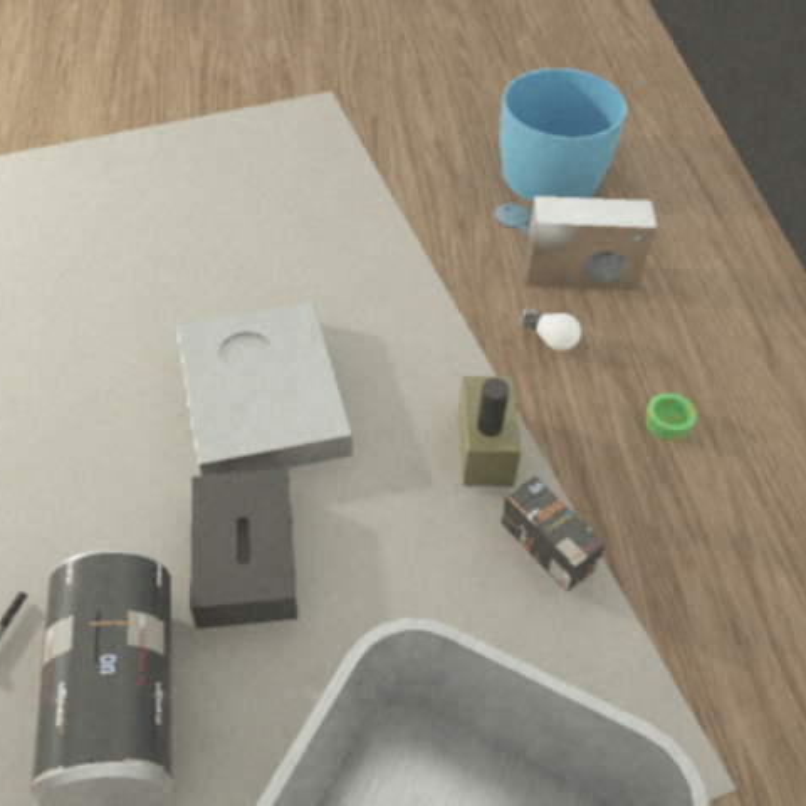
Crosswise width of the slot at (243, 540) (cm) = 0.8
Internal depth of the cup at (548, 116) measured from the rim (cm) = 6.9
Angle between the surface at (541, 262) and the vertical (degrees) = 0
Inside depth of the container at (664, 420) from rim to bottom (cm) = 1.0
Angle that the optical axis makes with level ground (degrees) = 51
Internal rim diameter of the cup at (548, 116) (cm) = 9.5
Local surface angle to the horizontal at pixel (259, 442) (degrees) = 1
